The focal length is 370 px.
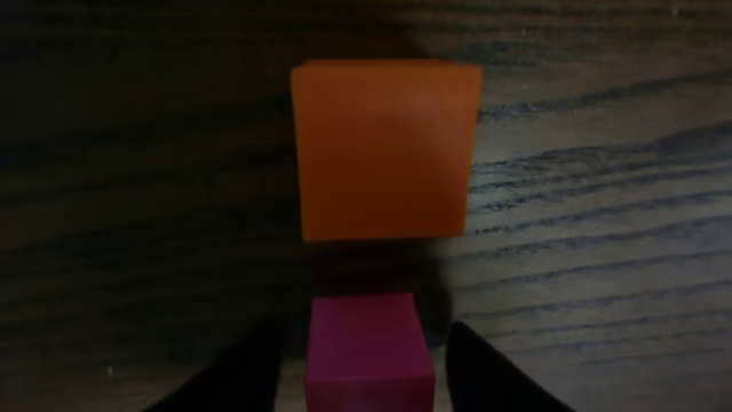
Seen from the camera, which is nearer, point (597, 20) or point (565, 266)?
point (597, 20)

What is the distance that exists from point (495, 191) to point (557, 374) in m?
0.064

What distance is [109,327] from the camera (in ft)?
0.308

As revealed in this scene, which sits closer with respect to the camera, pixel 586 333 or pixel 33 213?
pixel 33 213

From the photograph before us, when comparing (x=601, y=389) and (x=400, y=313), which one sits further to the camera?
(x=601, y=389)

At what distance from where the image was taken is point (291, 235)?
0.283 ft

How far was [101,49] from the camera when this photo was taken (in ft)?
0.226

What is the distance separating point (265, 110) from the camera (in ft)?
0.245

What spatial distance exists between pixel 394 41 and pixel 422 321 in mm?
68

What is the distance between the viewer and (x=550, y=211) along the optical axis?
0.087 meters

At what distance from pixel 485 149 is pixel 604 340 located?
0.228 ft

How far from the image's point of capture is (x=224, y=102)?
0.074m

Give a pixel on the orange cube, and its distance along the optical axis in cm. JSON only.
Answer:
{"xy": [383, 150], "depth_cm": 5.3}

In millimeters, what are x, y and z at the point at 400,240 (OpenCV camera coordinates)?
(10, 8, 88)

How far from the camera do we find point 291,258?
0.291 ft

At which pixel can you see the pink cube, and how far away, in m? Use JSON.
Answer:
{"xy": [368, 366], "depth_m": 0.074}

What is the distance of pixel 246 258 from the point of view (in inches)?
3.47

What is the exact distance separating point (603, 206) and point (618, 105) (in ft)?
0.077

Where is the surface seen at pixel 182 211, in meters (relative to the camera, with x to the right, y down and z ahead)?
(-0.039, 0.001, 0.082)
